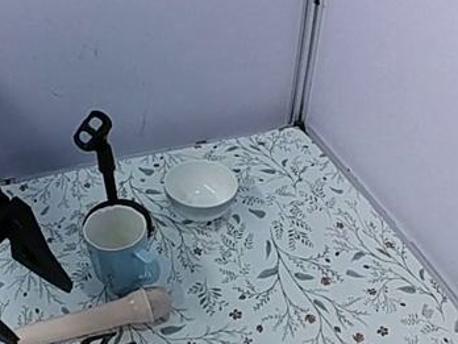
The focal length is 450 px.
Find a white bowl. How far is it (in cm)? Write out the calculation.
Location: (202, 189)
Edge pixels: (165, 190), (236, 190)
Size in the image = 236 - 165 = 71 px
Physical size ≈ 11.5 cm
Distance from the camera = focal length × physical size / size in the image = 450 × 11.5 / 71 = 72.9 cm
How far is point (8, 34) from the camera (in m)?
0.720
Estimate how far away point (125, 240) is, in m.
0.594
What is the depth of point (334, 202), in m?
0.777
